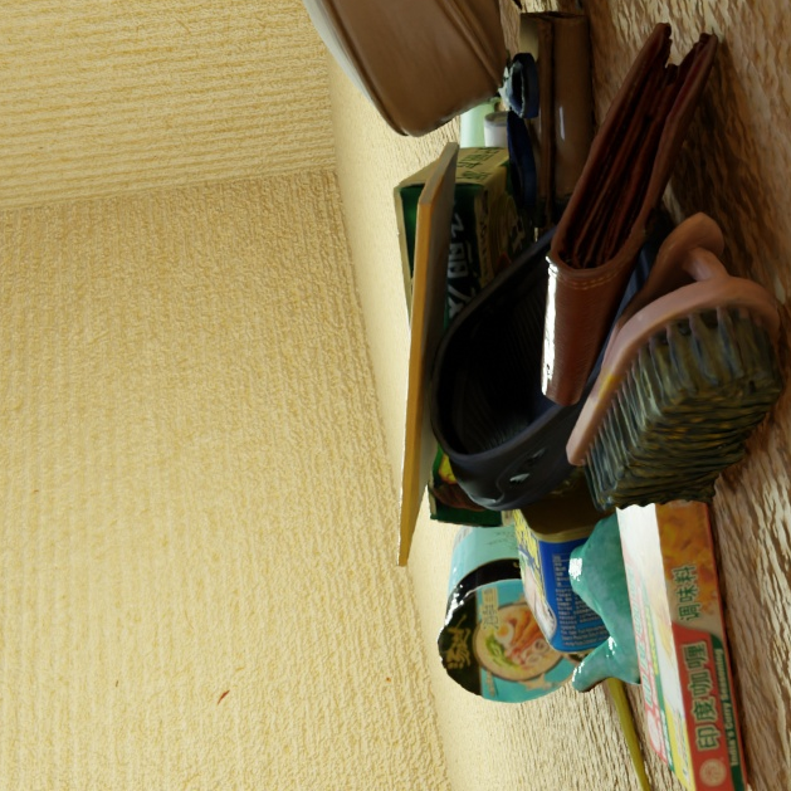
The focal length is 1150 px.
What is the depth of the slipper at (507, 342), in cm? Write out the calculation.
Edge pixels: (657, 211), (538, 500)
Actual size across the view ≈ 16.7 cm
Apparent size = √((657 − 538)² + (500 − 211)²) = 313 px
Depth = focal length × actual size / apparent size = 1150 × 16.7 / 313 = 61.4 cm
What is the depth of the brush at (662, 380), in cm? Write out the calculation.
Edge pixels: (745, 278), (609, 511)
Actual size across the view ≈ 10.6 cm
Apparent size = √((745 − 609)² + (511 − 278)²) = 270 px
Depth = focal length × actual size / apparent size = 1150 × 10.6 / 270 = 45.1 cm
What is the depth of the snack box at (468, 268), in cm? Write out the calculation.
Edge pixels: (453, 145), (492, 525)
Actual size across the view ≈ 26.0 cm
Apparent size = √((492 − 453)² + (525 − 145)²) = 382 px
Depth = focal length × actual size / apparent size = 1150 × 26.0 / 382 = 78.3 cm
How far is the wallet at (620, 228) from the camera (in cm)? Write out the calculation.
Edge pixels: (700, 35), (555, 401)
Actual size across the view ≈ 15.4 cm
Apparent size = √((700 − 555)² + (401 − 35)²) = 394 px
Depth = focal length × actual size / apparent size = 1150 × 15.4 / 394 = 44.9 cm
